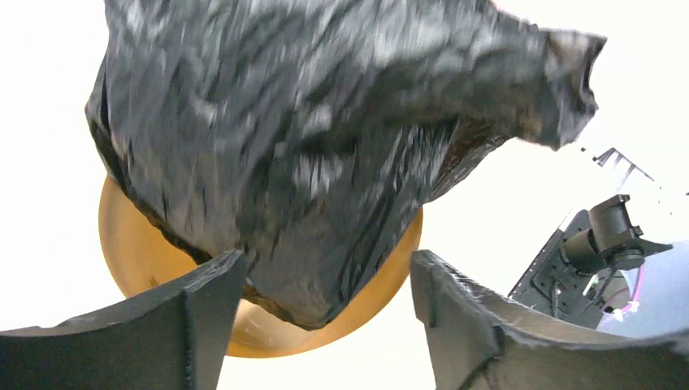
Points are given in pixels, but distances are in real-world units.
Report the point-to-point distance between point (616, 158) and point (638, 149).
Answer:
3.7cm
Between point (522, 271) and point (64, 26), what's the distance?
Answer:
78.5cm
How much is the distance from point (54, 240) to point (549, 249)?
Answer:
71.2cm
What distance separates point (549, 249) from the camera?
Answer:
56.9cm
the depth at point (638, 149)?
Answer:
68.1cm
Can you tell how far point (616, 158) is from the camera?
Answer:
70.3cm
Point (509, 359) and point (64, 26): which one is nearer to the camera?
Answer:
Point (509, 359)
